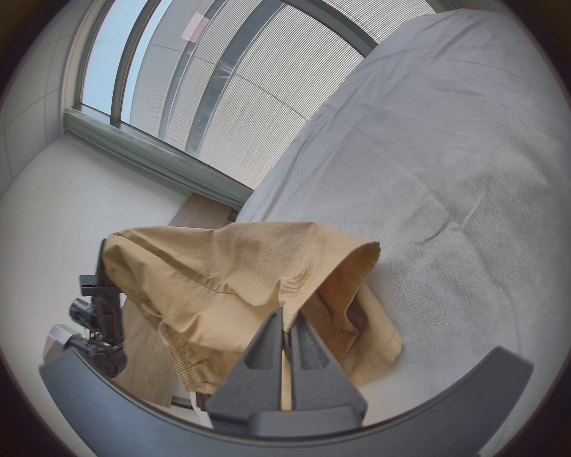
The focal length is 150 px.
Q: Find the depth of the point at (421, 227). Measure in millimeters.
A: 116
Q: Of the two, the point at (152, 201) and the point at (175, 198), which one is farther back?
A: point at (175, 198)
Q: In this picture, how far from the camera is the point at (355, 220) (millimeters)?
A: 197
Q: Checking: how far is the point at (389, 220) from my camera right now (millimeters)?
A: 152
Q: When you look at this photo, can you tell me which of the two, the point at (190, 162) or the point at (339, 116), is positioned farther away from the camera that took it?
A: point at (190, 162)
